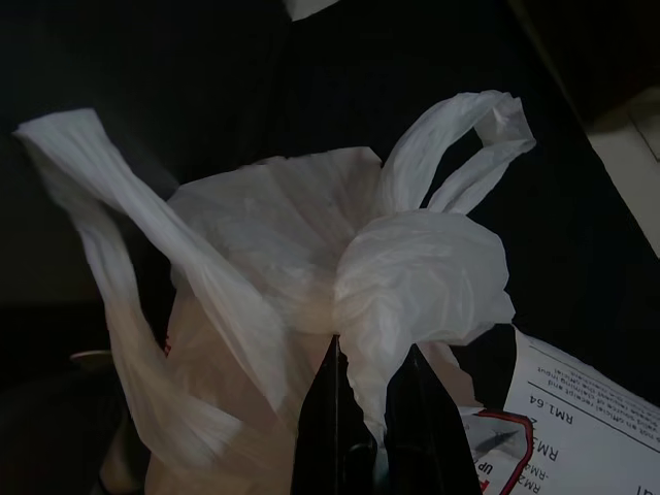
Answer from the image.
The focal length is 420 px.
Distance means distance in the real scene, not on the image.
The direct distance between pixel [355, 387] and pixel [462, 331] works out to 4.1cm.
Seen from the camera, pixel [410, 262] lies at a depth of 10.0cm.
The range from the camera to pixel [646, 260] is 67.3cm.
